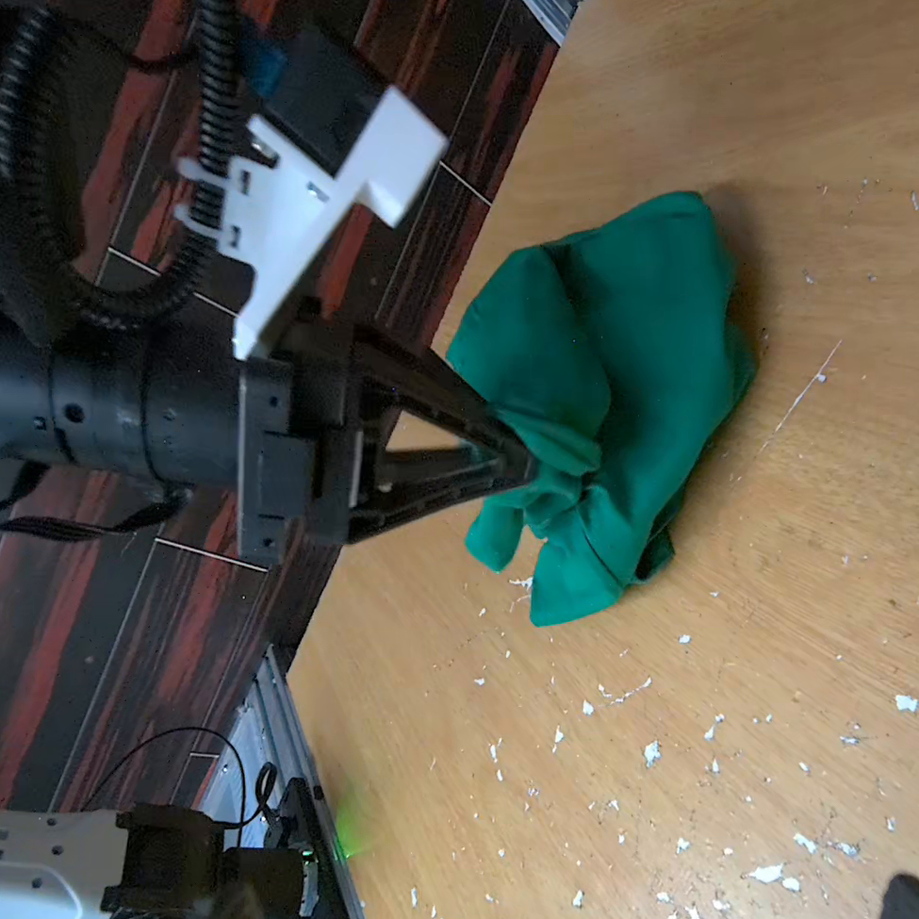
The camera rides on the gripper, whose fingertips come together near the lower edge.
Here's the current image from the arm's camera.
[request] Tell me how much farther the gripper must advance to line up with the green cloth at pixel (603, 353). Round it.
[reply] 29 cm.
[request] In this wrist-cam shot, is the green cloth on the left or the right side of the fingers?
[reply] Right.
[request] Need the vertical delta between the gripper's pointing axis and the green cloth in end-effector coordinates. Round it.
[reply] 2 cm up.
